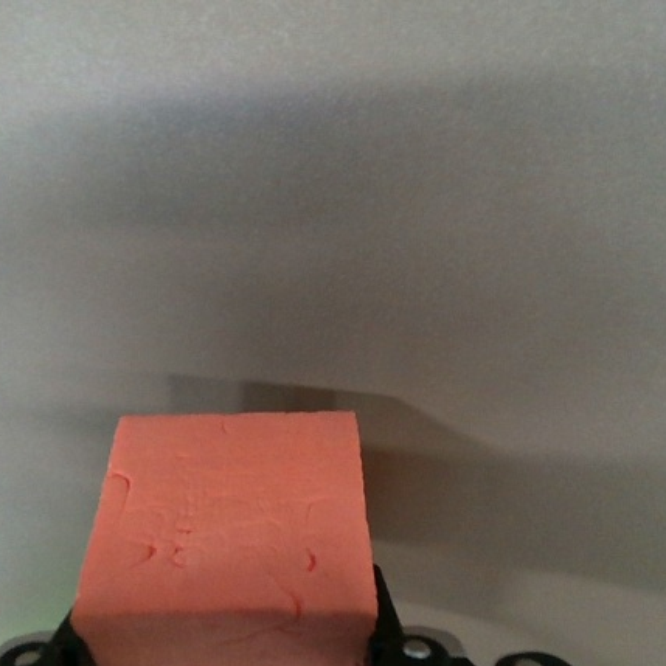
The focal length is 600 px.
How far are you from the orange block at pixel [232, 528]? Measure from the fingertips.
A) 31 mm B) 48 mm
A)
